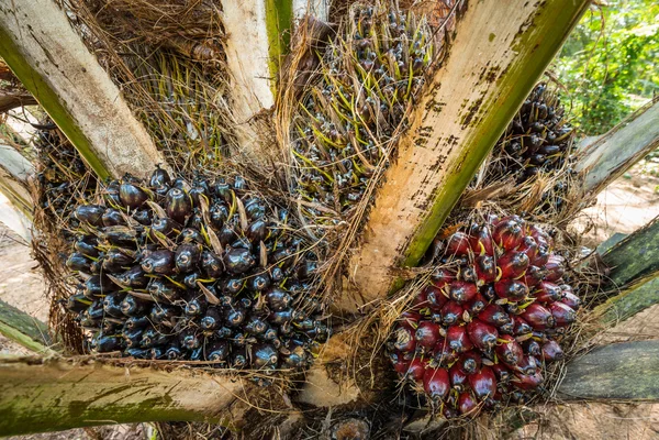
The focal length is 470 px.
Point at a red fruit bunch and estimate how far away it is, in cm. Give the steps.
Location: (484, 317)
Edge pixels: (434, 405), (542, 229)
Span in the image = √((542 − 434)² + (405 − 229)²) = 206 px
Physical span ≈ 26.5 cm
Distance = focal length × physical span ÷ span in the image = 470 × 26.5 ÷ 206 = 60.5 cm
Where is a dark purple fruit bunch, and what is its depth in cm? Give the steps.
Location: (193, 274)
Edge pixels: (77, 239), (319, 311)
Span in the image = √((319 − 77)² + (311 − 239)²) = 252 px
Physical span ≈ 31.4 cm
Distance = focal length × physical span ÷ span in the image = 470 × 31.4 ÷ 252 = 58.6 cm
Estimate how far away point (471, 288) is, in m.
0.593
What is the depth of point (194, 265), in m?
0.572
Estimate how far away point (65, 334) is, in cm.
66.6
